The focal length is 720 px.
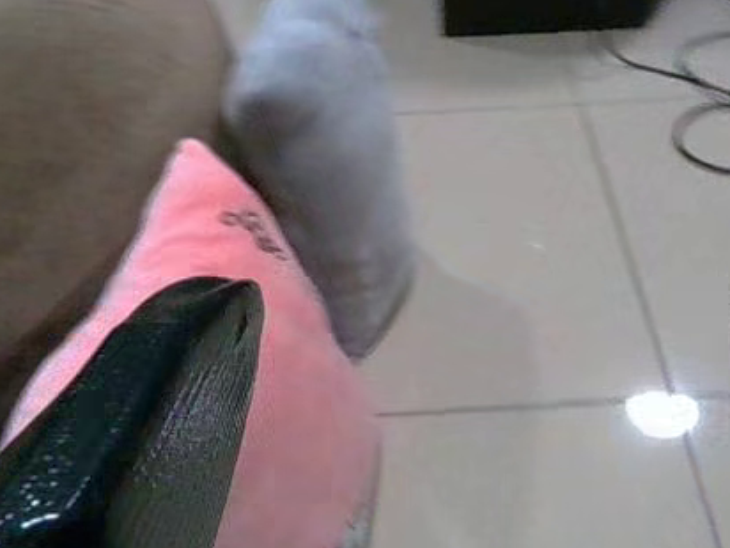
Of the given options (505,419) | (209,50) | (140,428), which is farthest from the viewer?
(505,419)

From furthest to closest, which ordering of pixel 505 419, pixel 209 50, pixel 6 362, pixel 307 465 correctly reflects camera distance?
pixel 505 419
pixel 209 50
pixel 307 465
pixel 6 362

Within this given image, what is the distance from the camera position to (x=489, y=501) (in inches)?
27.70

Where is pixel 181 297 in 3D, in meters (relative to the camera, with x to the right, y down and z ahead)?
(-0.022, 0.003, 0.090)

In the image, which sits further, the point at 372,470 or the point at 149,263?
the point at 372,470

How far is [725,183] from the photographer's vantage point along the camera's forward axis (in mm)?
938

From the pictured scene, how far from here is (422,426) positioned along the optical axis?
2.520 ft

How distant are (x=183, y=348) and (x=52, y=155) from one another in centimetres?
50.4

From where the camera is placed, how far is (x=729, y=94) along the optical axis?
3.507ft

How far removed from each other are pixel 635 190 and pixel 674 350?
0.261 m

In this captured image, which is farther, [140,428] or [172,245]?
[172,245]

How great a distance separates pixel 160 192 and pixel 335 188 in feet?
0.592

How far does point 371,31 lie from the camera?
2.323 feet

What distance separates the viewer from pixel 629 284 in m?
0.851

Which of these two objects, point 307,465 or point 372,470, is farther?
point 372,470

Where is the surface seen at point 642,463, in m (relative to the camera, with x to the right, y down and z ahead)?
(0.278, 0.191, 0.706)

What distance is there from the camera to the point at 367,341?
2.717 ft

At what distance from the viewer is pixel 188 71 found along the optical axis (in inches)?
24.63

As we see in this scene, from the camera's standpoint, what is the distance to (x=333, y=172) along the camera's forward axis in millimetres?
648

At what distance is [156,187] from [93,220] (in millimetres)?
52

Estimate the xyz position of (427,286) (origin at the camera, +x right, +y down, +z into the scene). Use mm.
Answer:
(78, 15, 890)

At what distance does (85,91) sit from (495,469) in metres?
0.504

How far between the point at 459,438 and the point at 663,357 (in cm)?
24.9
